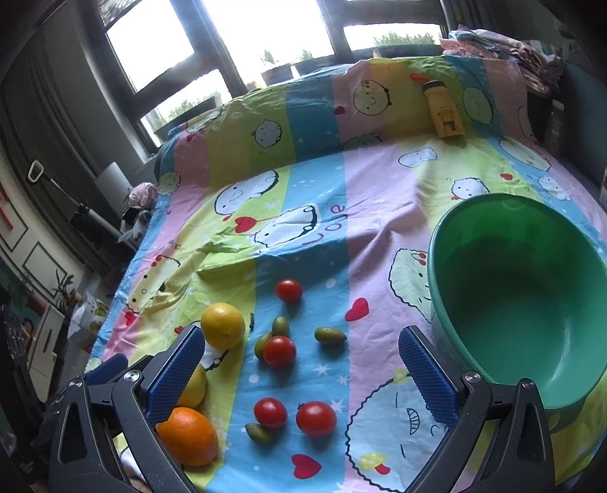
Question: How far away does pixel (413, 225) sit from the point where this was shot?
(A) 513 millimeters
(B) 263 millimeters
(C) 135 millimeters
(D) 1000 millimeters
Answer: (B) 263 millimeters

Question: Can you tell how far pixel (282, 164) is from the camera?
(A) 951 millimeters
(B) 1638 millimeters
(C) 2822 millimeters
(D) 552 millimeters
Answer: (D) 552 millimeters

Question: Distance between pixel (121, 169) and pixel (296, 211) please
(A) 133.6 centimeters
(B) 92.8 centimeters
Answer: (A) 133.6 centimeters

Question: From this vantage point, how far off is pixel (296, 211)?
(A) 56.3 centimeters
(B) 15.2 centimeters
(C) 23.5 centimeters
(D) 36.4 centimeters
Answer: (D) 36.4 centimeters

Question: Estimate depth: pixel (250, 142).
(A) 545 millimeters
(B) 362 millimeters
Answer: (A) 545 millimeters

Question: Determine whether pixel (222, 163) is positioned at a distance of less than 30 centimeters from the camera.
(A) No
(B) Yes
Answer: (A) No

